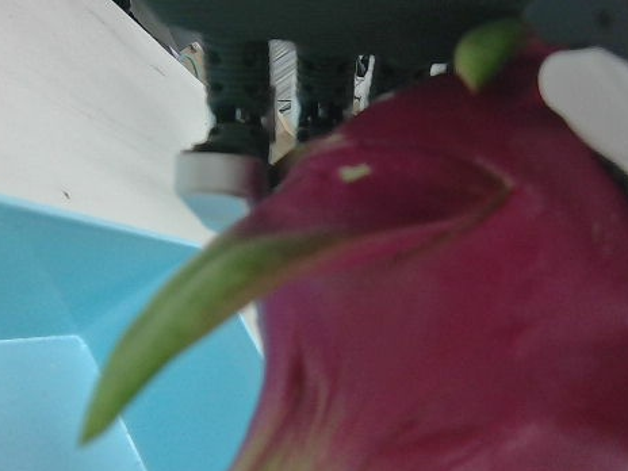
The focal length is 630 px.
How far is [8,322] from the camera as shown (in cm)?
33.4

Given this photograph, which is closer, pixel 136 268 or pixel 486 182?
pixel 486 182

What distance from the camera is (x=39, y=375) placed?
1.161ft

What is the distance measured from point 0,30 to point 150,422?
16.28 inches

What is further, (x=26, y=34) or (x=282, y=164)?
(x=26, y=34)

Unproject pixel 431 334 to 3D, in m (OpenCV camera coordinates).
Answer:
(0.017, 0.015, 0.092)

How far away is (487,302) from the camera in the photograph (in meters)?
0.090

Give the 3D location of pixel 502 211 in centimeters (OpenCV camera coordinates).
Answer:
(2.7, -0.3, 8.7)

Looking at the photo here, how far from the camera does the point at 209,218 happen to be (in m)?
0.129

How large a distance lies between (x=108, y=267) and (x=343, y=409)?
0.926ft

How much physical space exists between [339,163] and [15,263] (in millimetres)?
238

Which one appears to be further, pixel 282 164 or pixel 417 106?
pixel 282 164

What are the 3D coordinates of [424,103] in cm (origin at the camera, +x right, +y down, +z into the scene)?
(1.7, -2.0, 9.6)

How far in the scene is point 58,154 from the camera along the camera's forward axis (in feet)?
1.821

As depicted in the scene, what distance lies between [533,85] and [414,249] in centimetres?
3.0

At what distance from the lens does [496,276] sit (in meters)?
0.089

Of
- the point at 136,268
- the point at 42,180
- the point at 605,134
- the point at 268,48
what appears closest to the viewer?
the point at 605,134

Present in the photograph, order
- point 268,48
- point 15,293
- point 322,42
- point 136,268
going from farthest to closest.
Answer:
point 136,268 > point 15,293 > point 268,48 > point 322,42

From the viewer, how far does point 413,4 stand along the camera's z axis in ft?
0.282

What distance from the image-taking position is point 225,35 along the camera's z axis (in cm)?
9.9

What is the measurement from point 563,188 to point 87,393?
35.6 centimetres

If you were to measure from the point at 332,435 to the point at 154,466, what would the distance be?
32.8 cm

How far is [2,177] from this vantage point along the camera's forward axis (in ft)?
1.485
